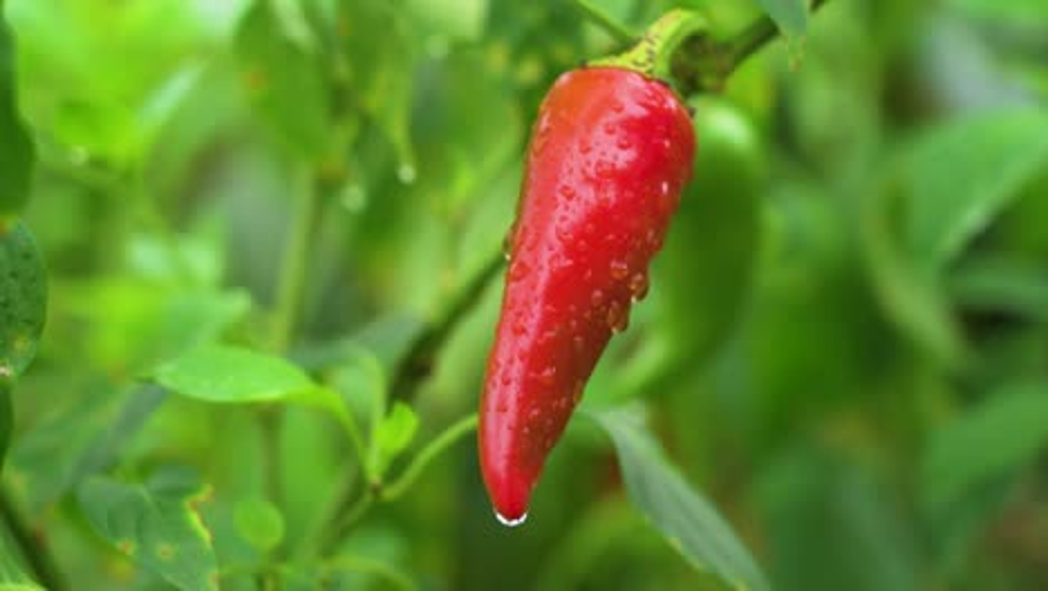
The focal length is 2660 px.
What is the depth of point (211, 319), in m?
0.554
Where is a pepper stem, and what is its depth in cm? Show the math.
Location: (657, 45)
Edges: (590, 63), (699, 16)
Span in the image = sqrt((699 - 590)**2 + (63 - 16)**2) = 119 px
Physical span ~ 2.0 cm
Depth = focal length * physical span / span in the image = 2660 * 2.0 / 119 = 44.7 cm
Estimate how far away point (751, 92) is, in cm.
58.6
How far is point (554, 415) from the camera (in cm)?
41.3
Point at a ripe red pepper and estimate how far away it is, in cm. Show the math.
Location: (578, 260)
Edges: (502, 520), (637, 72)
Span in the image = sqrt((637 - 502)**2 + (520 - 72)**2) = 468 px
Physical span ~ 7.3 cm
Depth = focal length * physical span / span in the image = 2660 * 7.3 / 468 = 41.5 cm
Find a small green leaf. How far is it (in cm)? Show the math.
Location: (234, 377)
Edges: (155, 372), (316, 386)
Span in the image = sqrt((316 - 155)**2 + (386 - 372)**2) = 162 px
Physical span ~ 2.8 cm
Depth = focal length * physical span / span in the image = 2660 * 2.8 / 162 = 46.0 cm
